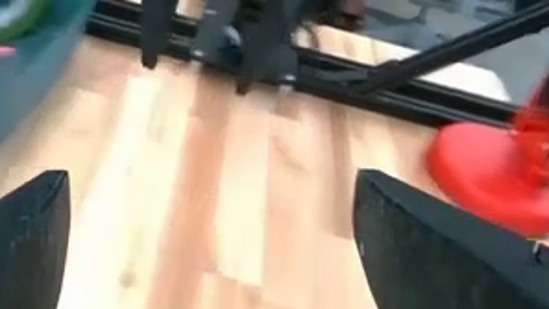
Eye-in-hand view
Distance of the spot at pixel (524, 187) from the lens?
661 millimeters.
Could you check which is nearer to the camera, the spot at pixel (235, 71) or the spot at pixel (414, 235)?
The spot at pixel (414, 235).
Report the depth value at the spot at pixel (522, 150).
659 millimeters.
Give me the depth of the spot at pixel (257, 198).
565 millimeters.
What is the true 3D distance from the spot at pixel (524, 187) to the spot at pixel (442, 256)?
618 millimeters.
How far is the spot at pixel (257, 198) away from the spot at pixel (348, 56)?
327 millimeters.
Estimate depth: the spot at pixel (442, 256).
86 millimeters.
